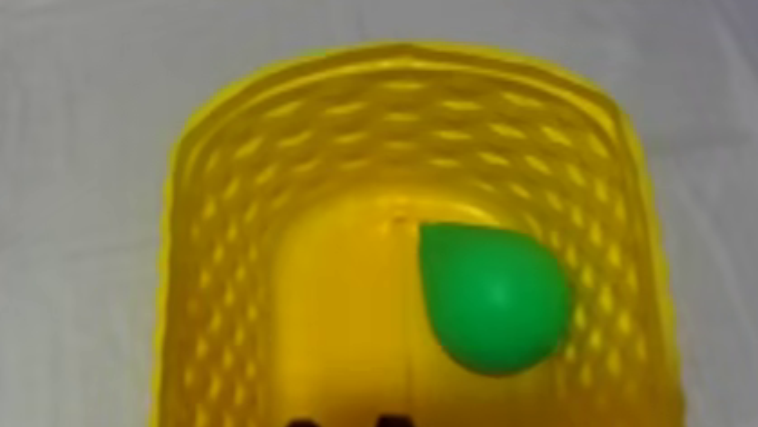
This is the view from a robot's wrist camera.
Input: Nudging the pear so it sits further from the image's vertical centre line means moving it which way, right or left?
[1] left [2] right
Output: [2] right
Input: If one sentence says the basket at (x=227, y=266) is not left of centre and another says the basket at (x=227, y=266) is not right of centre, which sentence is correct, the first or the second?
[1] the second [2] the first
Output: [1] the second
